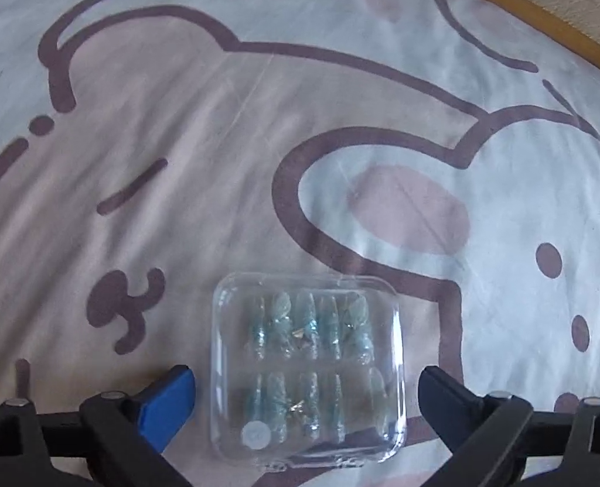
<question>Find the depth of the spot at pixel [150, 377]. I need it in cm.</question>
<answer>15.2cm</answer>
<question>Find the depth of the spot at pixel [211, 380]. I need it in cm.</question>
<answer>14.3cm</answer>
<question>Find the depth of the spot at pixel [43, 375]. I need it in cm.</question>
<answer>14.3cm</answer>
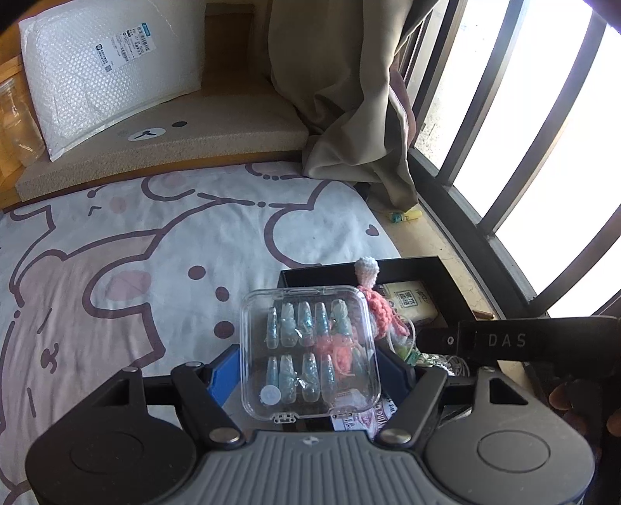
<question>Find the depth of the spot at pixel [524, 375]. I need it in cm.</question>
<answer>37.5cm</answer>
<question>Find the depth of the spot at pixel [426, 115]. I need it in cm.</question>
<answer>46.9cm</answer>
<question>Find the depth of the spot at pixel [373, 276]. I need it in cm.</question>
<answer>28.1cm</answer>
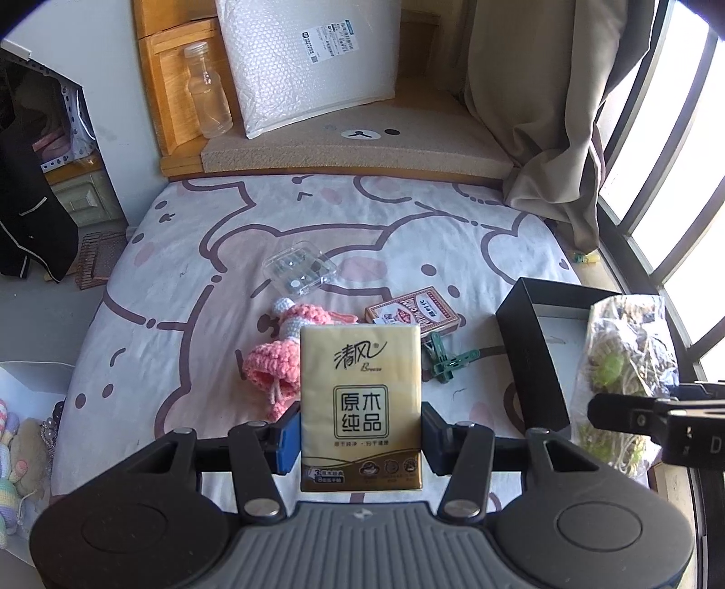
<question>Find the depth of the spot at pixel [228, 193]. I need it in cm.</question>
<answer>49.7cm</answer>
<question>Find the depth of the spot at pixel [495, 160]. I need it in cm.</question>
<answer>52.1cm</answer>
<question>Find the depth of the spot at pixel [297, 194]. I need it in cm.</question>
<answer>50.5cm</answer>
